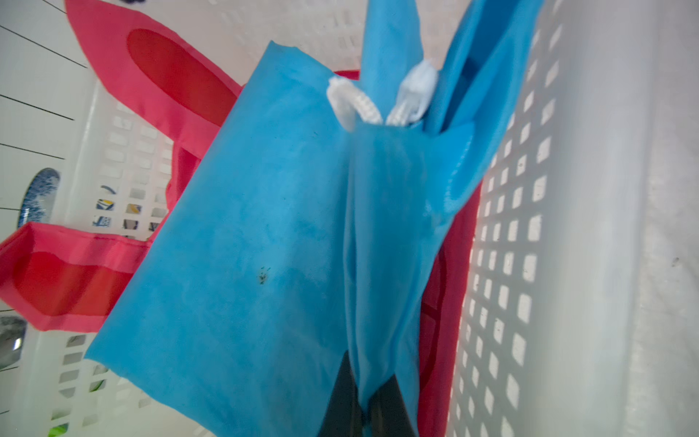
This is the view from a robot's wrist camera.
Looking at the image, does the blue raincoat near (x=264, y=227) sit to the right of the end effector? (Y/N)
N

How far should I advance the hand so its fingertips are level with the blue raincoat near (x=264, y=227)? Measure in cm.
4.8 centimetres or so.

